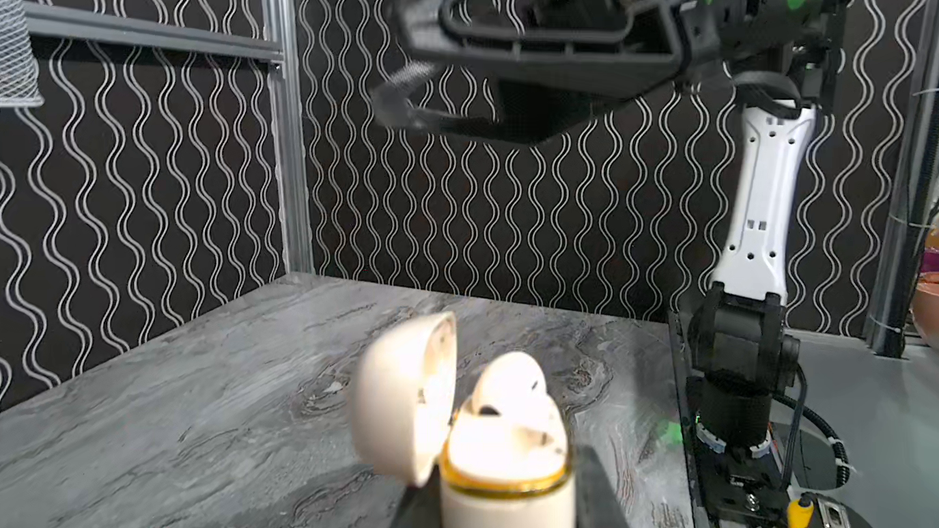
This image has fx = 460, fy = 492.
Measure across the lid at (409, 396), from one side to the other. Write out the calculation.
Real size ~ 1.9 cm
Edges: (351, 391), (453, 401)
Size in pixels = sqrt((453 - 351)**2 + (401 - 391)**2) = 102 px
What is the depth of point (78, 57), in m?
0.581
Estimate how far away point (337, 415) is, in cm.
50.4
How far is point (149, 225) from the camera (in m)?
0.677
